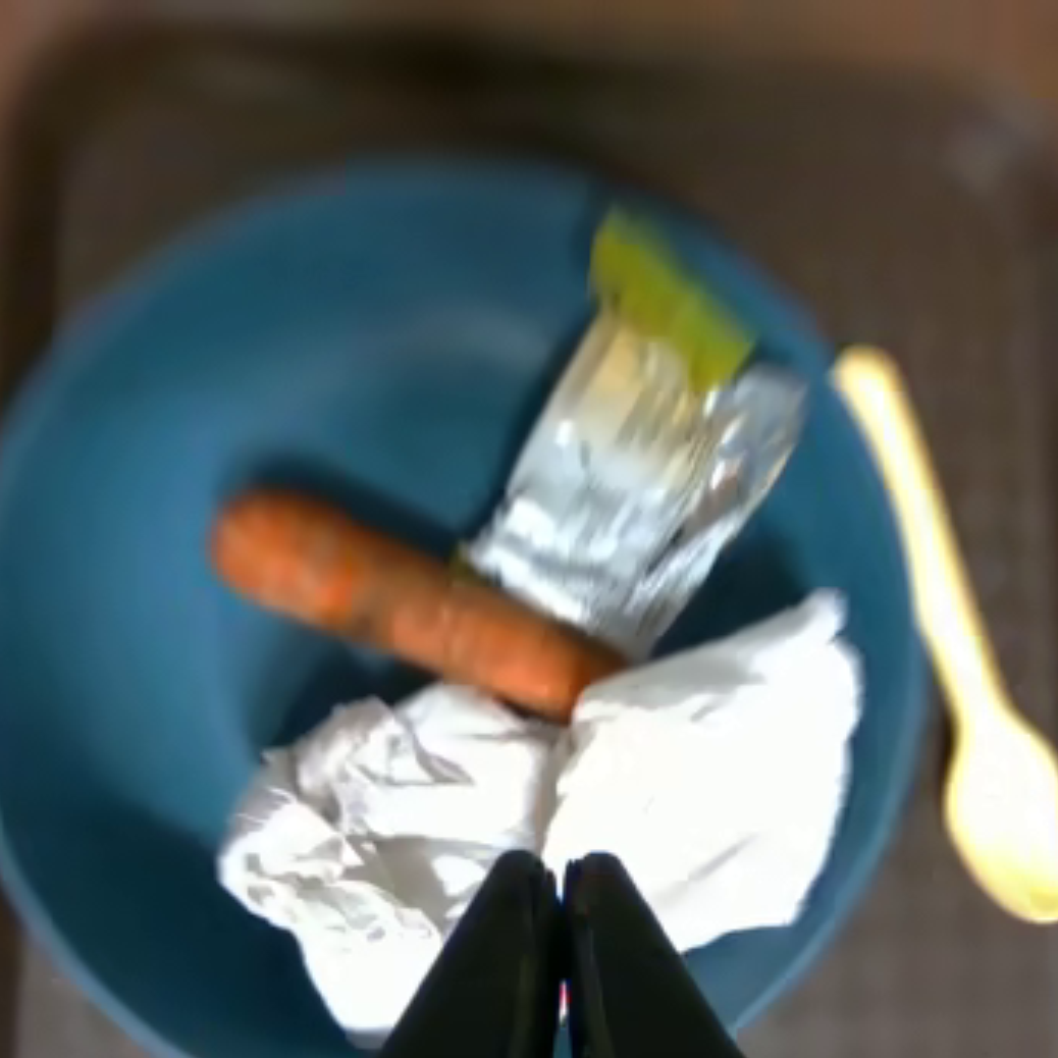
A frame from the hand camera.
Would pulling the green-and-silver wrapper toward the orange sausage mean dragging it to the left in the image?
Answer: yes
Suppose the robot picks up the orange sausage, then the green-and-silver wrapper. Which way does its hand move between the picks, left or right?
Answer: right
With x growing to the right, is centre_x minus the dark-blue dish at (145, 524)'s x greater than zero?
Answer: yes
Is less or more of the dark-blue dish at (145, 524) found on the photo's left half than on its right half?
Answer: more
